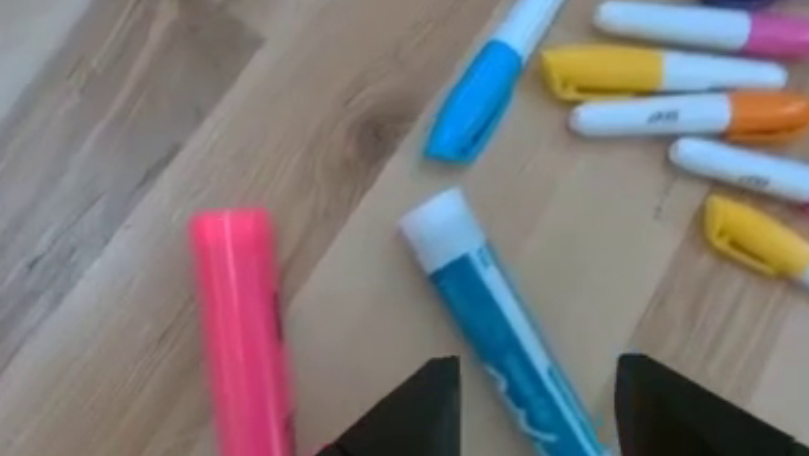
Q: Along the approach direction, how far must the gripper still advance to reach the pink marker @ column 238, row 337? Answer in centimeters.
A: 4.5
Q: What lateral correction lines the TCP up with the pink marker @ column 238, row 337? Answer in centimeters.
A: 6.5 left
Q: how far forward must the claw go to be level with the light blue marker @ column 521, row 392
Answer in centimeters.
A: 6.2
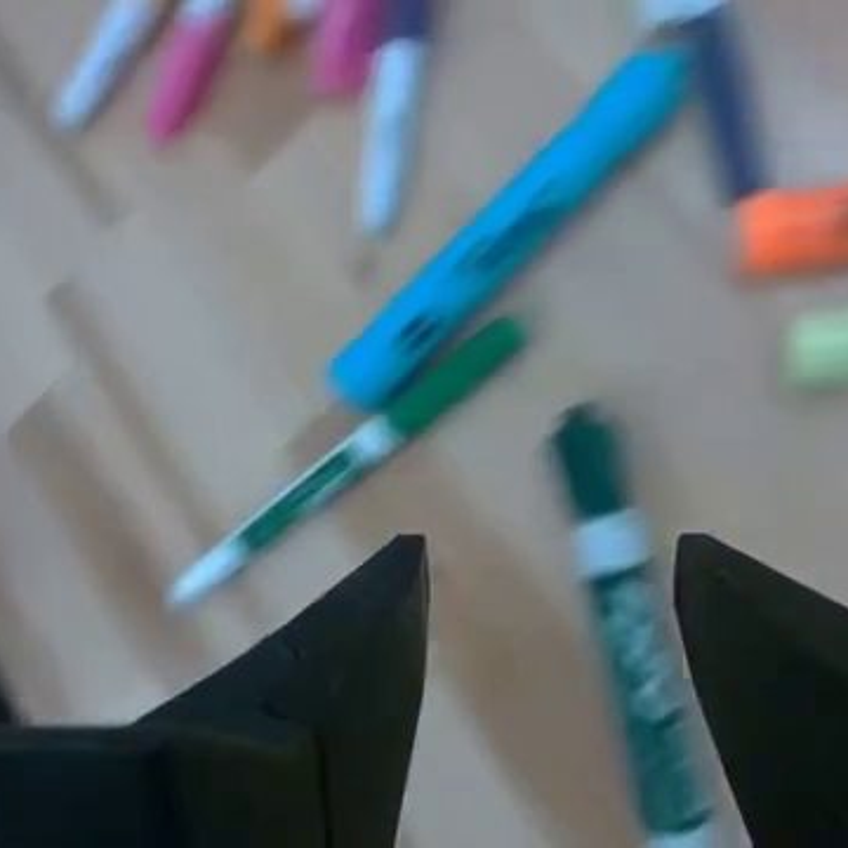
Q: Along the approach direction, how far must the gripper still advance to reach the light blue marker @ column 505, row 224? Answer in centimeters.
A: 10.6
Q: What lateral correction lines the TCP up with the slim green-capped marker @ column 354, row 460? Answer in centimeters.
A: 4.6 left
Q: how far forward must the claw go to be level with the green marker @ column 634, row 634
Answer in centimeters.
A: 6.0
